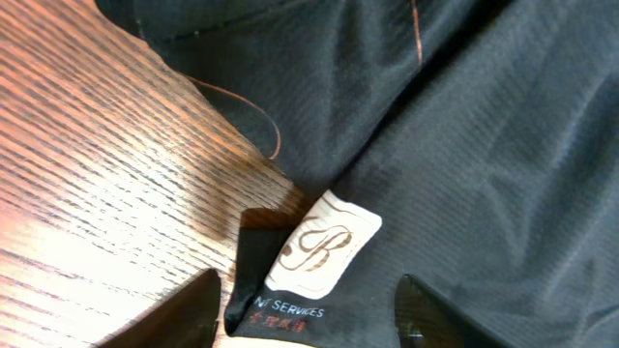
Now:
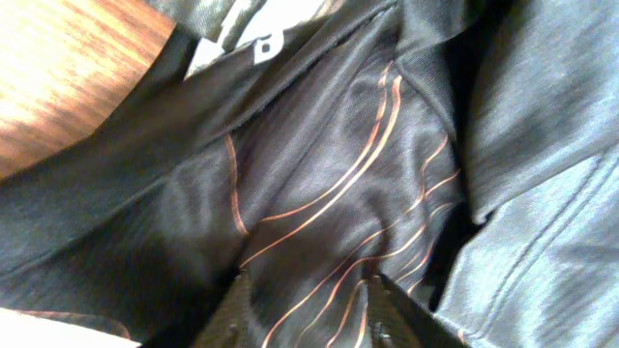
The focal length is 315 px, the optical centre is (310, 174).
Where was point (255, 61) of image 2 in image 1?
out of view
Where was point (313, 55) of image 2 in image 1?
out of view
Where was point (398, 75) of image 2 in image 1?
out of view
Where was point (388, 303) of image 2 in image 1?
on the gripper
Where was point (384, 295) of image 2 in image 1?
on the gripper
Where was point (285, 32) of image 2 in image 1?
out of view
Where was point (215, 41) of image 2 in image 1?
out of view
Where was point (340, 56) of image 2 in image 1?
out of view
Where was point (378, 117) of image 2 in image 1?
out of view
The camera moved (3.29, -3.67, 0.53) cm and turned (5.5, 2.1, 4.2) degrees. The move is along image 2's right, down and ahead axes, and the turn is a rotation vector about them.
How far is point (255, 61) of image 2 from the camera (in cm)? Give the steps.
Match in image 1: out of view, so can't triangulate
Depth by eye: about 8.7 cm
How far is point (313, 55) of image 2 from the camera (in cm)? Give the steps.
Match in image 1: out of view, so can't triangulate
Depth by eye: about 8.7 cm
